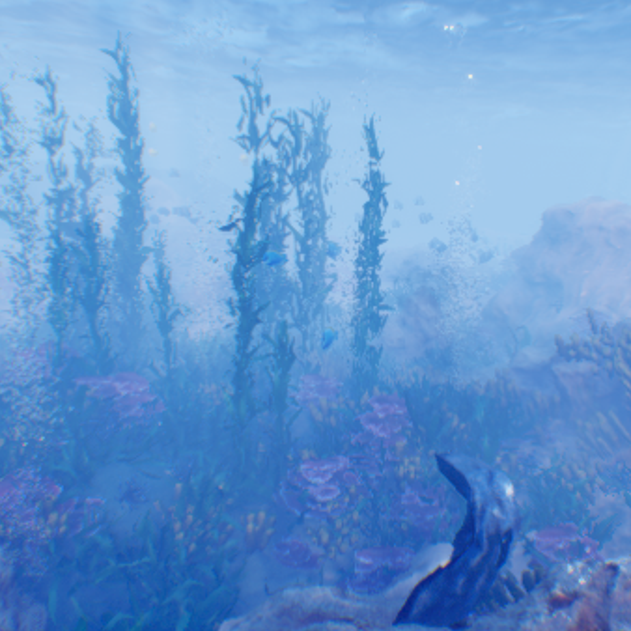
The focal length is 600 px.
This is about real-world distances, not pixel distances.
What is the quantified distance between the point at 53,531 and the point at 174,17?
2227 cm

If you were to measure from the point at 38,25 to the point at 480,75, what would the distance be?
2344 cm

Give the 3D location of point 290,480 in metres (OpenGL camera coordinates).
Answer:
(-0.40, -3.12, -12.00)

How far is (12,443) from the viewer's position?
11.4 metres

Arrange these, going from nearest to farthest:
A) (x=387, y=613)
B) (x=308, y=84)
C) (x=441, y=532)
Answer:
(x=387, y=613) < (x=441, y=532) < (x=308, y=84)

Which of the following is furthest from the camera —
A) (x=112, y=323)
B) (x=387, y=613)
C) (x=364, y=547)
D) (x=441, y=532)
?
(x=112, y=323)

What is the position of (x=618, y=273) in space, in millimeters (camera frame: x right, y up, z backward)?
(10789, 1516, -20061)

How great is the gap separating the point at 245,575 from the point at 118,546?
2094 millimetres

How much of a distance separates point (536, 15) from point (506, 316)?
1189 cm

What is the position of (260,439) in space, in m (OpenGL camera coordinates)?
(-1.13, -2.69, -13.84)

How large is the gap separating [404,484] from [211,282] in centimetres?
1452

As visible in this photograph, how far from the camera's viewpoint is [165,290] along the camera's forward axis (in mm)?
14730

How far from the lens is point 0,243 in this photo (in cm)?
3208

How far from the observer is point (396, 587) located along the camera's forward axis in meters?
9.37

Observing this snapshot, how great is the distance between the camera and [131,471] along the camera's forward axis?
1202 cm

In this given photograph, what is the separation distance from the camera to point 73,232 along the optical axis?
16.9 m

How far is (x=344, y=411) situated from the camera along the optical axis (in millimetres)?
13356

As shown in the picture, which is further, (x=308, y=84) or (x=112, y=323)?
(x=308, y=84)

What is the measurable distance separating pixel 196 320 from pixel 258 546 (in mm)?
12685

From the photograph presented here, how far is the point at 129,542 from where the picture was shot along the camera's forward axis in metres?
10.6

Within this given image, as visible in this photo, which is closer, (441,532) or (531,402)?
(441,532)

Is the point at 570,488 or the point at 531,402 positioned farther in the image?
the point at 531,402

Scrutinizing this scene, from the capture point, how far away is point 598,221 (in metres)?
20.9
